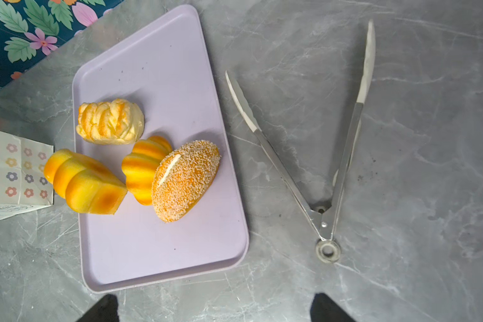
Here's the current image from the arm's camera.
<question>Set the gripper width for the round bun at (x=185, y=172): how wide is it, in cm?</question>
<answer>About 6.2 centimeters across.</answer>
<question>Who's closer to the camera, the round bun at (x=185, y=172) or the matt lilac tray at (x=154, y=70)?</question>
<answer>It looks like the round bun is nearer.</answer>
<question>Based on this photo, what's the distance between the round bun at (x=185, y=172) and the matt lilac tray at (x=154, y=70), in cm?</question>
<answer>I'd say 20.9 centimeters.</answer>
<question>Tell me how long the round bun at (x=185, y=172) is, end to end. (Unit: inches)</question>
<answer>Approximately 4.2 inches.</answer>
